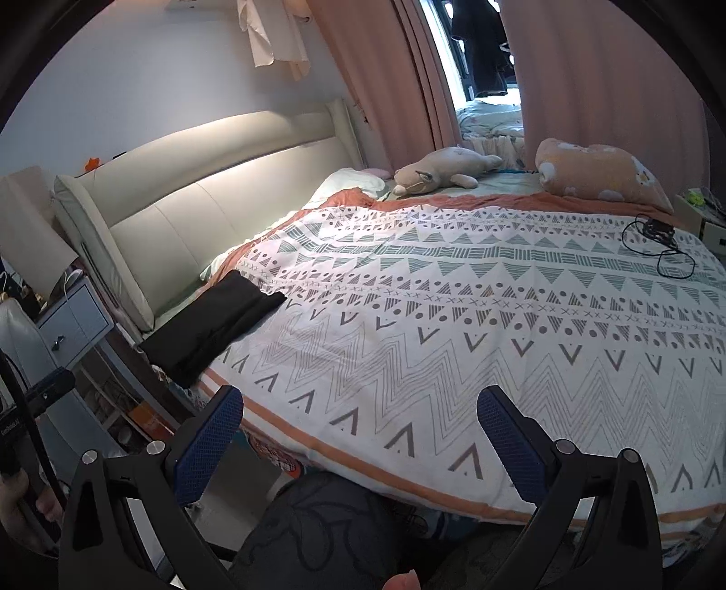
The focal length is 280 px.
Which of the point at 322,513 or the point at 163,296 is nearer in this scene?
the point at 322,513

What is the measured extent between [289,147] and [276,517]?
164.3cm

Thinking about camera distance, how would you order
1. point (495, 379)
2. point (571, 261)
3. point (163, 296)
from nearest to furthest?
point (495, 379), point (571, 261), point (163, 296)

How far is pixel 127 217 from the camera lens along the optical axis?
0.721 metres

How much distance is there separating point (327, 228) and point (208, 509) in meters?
1.122

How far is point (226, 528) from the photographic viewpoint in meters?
0.623

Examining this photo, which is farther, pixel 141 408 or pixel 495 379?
pixel 141 408

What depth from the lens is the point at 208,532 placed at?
24.08 inches

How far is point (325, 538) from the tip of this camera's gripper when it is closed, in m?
0.221

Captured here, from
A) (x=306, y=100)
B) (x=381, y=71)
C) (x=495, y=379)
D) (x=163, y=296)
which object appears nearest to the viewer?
(x=495, y=379)

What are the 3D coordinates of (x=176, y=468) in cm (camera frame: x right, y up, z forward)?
(-5.2, -4.4, 5.8)

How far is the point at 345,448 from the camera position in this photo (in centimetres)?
33.7

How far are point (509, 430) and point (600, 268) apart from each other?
2.013ft

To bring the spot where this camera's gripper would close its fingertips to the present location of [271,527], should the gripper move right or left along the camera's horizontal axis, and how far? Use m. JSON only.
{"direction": "left", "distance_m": 0.103}

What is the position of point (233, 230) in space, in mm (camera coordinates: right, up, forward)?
(-551, 345, 1097)

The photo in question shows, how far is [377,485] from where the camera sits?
0.302 metres

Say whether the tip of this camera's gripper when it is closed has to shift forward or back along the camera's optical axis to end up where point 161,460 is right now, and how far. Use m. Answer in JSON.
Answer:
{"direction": "back", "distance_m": 0.071}

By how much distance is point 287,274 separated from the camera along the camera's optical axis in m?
0.839

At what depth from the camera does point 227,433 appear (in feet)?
0.303

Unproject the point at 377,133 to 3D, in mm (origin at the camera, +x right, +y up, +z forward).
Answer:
(92, 1015, 1393)

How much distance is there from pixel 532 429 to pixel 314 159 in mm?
1729

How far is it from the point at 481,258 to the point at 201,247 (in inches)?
39.00

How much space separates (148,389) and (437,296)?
99.9 cm

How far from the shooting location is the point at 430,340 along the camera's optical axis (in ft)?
1.490

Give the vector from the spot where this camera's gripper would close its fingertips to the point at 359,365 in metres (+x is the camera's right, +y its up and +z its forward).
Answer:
(-0.005, -0.050, 0.323)

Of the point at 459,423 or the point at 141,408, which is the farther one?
the point at 141,408

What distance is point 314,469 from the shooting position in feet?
1.158
